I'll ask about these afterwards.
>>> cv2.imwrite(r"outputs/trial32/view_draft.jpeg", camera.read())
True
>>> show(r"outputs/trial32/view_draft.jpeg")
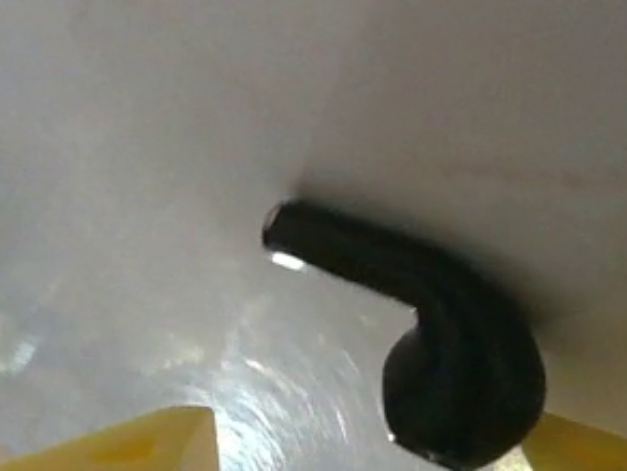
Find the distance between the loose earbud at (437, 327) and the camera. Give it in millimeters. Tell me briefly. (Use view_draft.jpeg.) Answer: 82 mm.
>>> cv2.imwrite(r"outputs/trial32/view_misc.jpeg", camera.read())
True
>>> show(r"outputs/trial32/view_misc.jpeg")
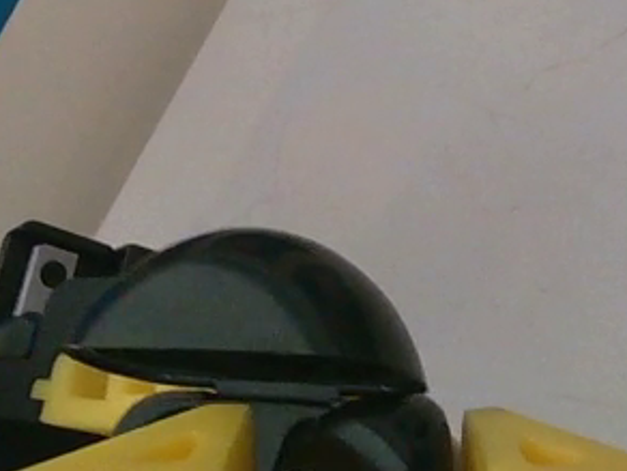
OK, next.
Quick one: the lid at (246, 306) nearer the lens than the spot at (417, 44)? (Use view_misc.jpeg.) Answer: yes
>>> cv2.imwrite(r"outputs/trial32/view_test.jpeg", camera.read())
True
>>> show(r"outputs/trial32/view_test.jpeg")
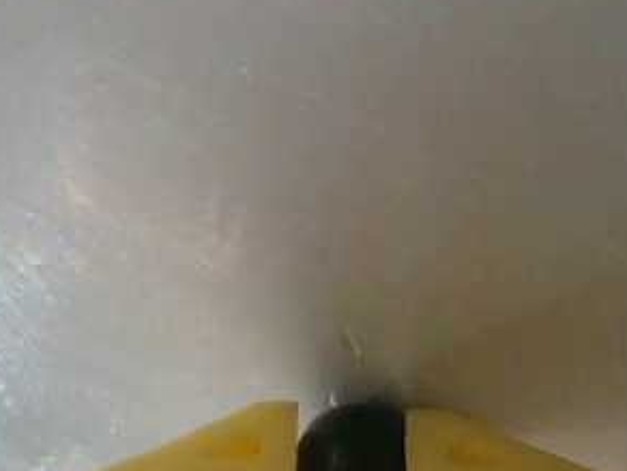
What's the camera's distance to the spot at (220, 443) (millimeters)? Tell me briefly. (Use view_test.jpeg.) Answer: 83 mm or so.
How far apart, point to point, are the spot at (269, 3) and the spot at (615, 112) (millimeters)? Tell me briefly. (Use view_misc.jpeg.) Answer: About 341 mm.
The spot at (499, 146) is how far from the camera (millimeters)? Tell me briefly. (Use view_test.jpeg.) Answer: The depth is 63 mm.
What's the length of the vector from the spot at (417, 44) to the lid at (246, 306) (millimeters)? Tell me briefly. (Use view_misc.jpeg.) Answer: That's roughly 397 mm.
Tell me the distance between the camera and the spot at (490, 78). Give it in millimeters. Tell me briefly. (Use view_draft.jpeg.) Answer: Its depth is about 64 mm.
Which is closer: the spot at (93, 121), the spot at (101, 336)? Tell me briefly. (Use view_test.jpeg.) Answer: Closer: the spot at (93, 121)
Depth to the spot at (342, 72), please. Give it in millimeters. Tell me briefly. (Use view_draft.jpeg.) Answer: 72 mm.
